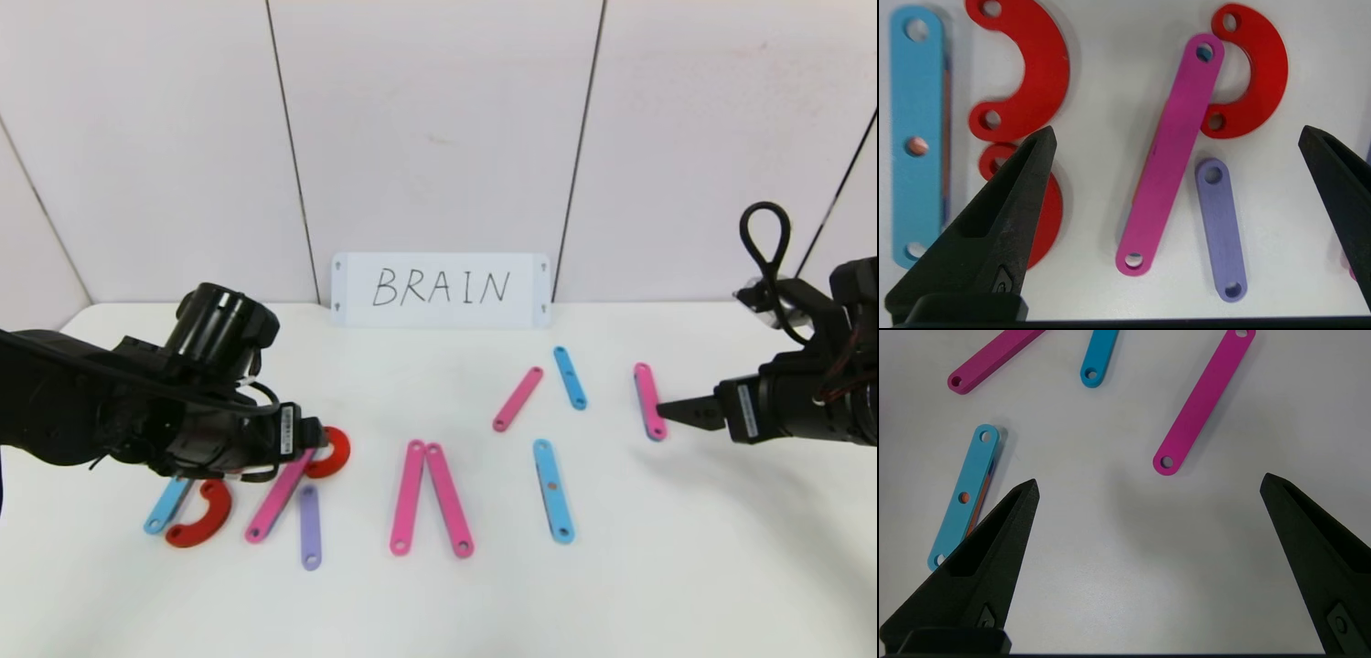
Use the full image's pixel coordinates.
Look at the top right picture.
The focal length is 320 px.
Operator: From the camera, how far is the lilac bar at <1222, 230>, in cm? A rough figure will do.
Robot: Somewhere near 18 cm.
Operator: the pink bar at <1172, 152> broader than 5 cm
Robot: No
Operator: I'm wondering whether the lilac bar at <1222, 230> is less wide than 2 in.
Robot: Yes
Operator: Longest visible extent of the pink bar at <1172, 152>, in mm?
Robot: Probably 132 mm.
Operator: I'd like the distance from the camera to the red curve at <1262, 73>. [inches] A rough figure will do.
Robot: 6 in from the camera.
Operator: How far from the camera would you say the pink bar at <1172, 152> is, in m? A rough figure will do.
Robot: Around 0.16 m.
